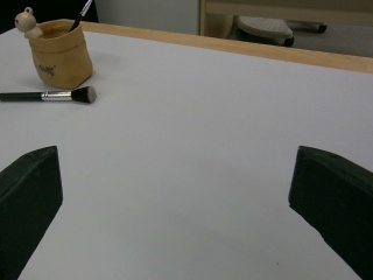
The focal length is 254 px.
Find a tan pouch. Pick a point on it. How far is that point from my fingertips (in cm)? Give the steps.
Where the fingertips would meet: at (172, 154), depth ≈ 11.2 cm
Tan pouch: at (63, 55), depth ≈ 33.9 cm
Ahead = object depth - fingertip depth = 33.9 - 11.2 = 22.7 cm
Right of the fingertips ≈ -12.8 cm
Down from the fingertips ≈ -11.9 cm
Distance = sqrt(ahead^2 + right^2 + down^2) = sqrt(22.7^2 + (-12.8)^2 + (-11.9)^2) = 28.6 cm
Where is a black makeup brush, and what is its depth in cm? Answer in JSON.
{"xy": [46, 96], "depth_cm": 35.2}
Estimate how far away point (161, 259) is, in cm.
18.5
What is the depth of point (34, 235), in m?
0.074
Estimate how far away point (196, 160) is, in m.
0.252
